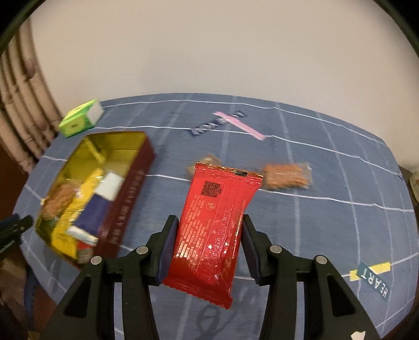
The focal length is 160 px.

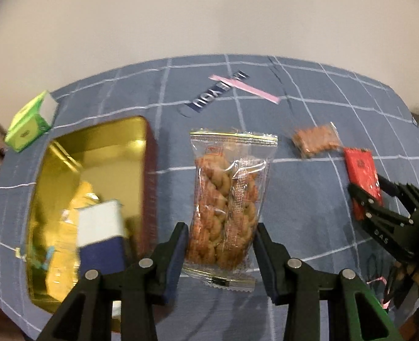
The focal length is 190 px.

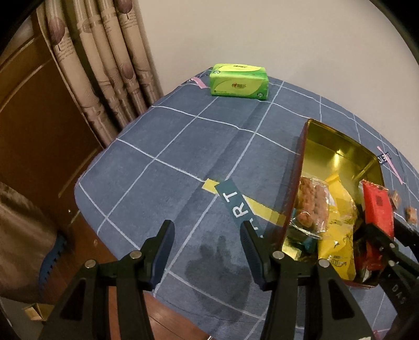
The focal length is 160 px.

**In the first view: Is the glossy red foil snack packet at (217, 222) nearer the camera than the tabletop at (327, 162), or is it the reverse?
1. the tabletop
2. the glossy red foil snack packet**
2

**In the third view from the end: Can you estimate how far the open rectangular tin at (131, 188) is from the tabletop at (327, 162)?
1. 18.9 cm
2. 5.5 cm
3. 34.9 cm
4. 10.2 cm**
3

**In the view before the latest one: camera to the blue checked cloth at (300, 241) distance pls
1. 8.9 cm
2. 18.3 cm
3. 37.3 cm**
2

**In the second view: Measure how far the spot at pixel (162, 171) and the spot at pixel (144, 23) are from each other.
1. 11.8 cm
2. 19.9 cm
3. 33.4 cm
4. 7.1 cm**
3

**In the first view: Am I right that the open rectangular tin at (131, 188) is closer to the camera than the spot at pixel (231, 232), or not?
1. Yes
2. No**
2

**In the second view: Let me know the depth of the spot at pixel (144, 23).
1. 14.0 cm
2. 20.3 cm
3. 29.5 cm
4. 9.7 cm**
3

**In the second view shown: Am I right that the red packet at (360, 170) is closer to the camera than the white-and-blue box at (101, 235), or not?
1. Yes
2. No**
2

